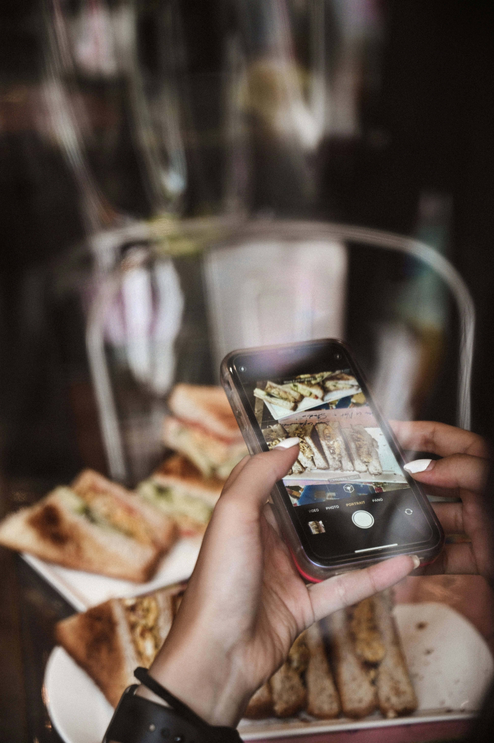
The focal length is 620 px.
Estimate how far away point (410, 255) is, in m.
0.52
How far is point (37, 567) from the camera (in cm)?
43.1
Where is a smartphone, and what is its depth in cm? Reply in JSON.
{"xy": [332, 458], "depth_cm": 36.5}
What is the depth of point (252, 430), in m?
0.38
